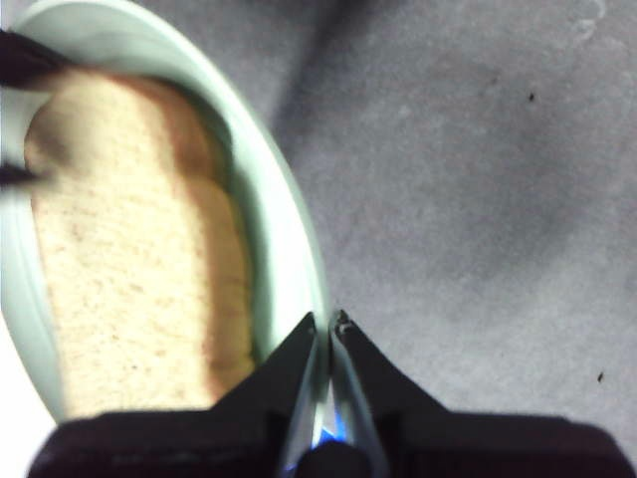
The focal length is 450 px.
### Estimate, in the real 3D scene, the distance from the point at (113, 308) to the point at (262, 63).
approx. 8.8 inches

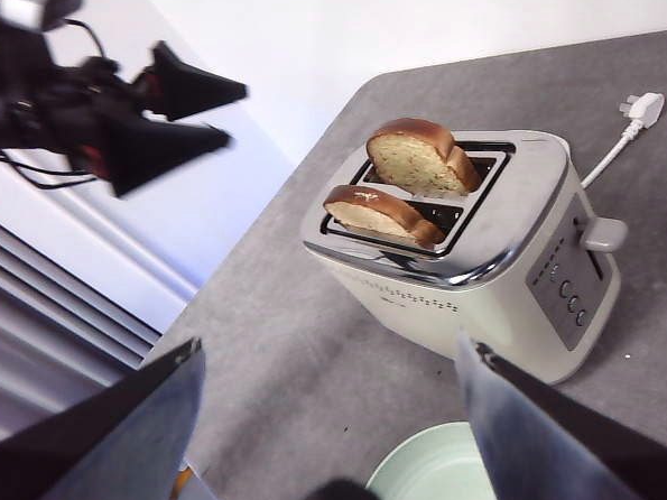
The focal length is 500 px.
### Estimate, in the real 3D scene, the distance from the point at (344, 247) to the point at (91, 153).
approx. 8.5 inches

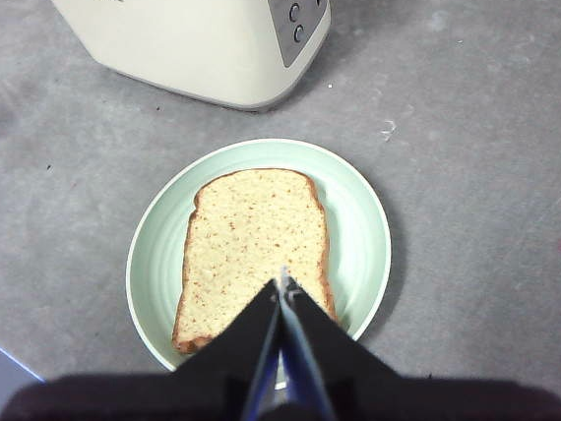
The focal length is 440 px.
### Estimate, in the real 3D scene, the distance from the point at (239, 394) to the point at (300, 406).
approx. 0.4 inches

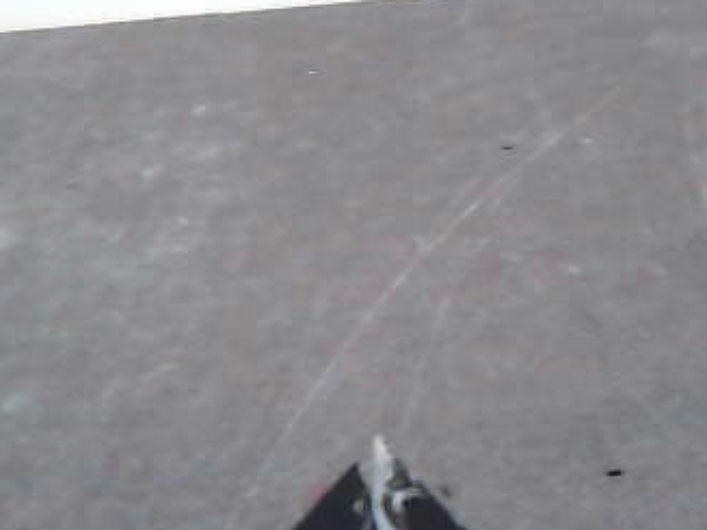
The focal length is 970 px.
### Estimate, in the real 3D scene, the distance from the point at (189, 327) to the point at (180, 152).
approx. 6.8 inches

